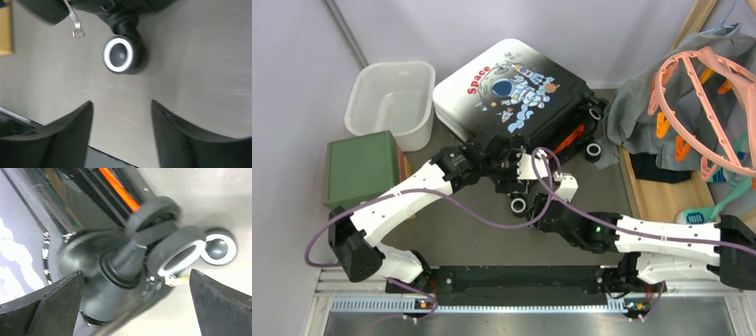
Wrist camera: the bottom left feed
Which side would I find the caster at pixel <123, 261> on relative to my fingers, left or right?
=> Left.
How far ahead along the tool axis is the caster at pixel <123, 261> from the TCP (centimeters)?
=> 0.5 cm.
